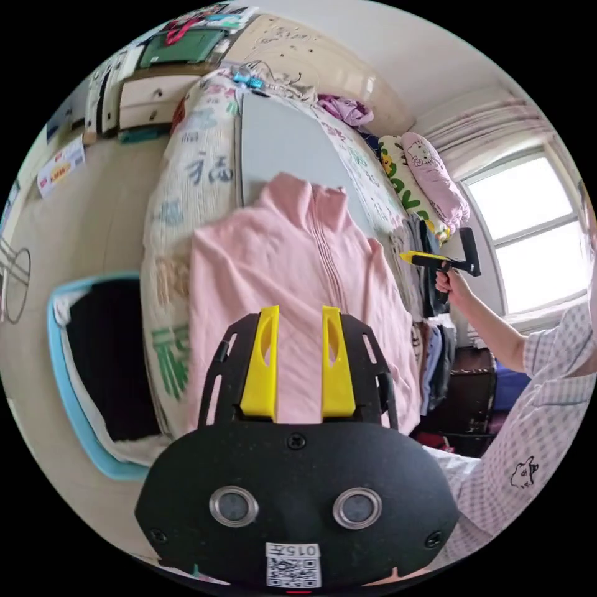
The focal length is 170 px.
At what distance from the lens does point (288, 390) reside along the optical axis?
0.235 m

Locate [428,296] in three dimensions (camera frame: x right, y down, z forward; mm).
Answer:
(448, -29, 517)

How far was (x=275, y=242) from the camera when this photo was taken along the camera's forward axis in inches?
11.41

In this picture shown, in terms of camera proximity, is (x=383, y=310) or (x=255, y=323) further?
(x=383, y=310)

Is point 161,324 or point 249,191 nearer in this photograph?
point 161,324

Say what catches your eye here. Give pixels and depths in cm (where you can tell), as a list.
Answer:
- pink long sleeve (292, 261): 30.2 cm
- grey mat (279, 143)
- blue-rimmed basket (93, 367)

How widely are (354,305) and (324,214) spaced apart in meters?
0.202

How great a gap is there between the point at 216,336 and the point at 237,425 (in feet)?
0.637

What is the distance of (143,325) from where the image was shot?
0.186m

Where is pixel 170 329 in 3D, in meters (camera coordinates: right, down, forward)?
(-0.170, 0.031, 0.191)

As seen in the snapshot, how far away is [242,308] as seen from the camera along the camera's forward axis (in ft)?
0.789

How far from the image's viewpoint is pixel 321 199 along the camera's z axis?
314mm

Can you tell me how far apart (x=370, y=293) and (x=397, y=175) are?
3.607 ft

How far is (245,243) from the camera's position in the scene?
25.9cm

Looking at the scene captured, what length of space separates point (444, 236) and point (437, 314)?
82.7 cm

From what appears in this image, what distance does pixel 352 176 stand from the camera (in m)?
0.561

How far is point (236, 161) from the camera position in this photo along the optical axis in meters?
0.286

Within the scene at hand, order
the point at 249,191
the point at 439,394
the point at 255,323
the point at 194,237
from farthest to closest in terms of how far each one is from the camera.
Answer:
the point at 439,394 → the point at 249,191 → the point at 194,237 → the point at 255,323
